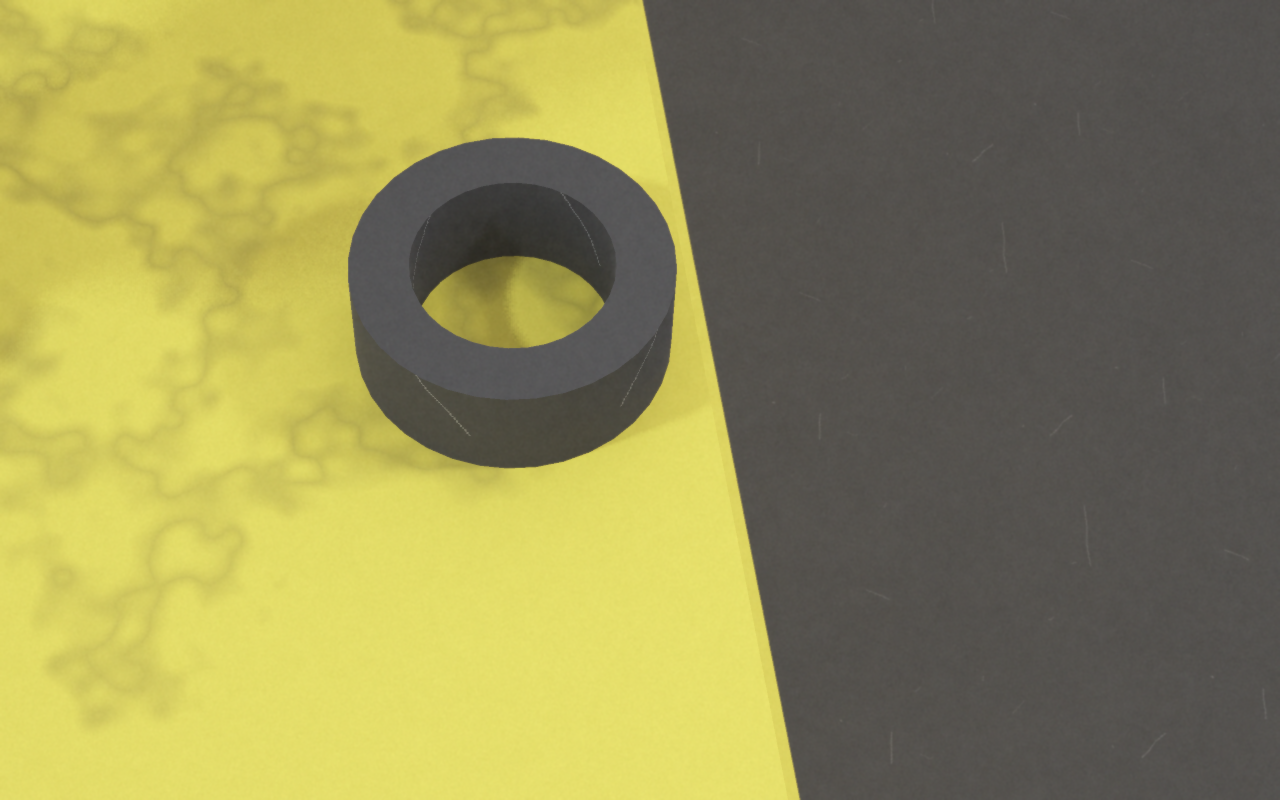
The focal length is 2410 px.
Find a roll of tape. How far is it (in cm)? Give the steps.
Pixel: (507, 219)
Opposite edges: (512, 137), (512, 467)
Apparent span = 467 - 137 = 330 px
Actual span ≈ 5.4 cm
Depth = focal length * actual span / apparent span = 2410 * 5.4 / 330 = 39.4 cm
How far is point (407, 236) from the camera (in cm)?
37.4
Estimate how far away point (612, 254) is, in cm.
37.6
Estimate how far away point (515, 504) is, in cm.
36.9
